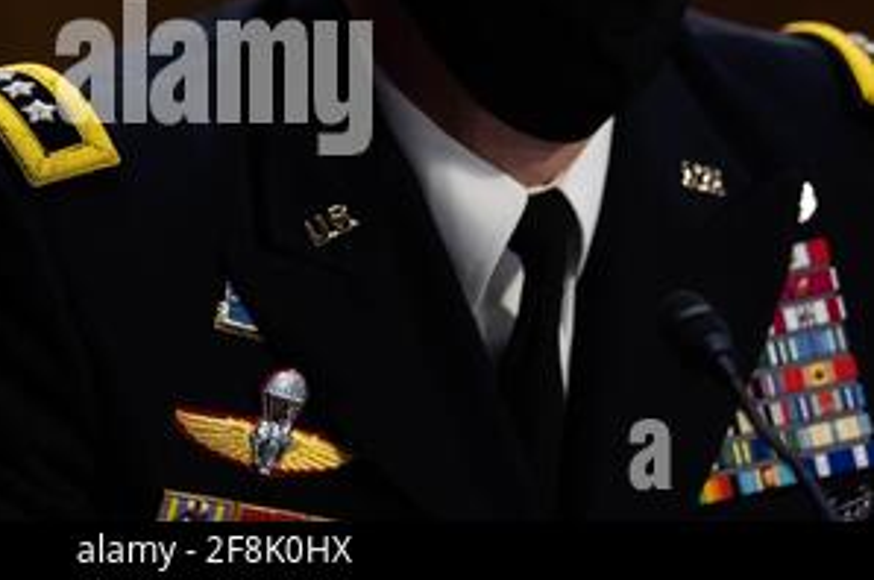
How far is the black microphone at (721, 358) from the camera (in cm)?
443.2
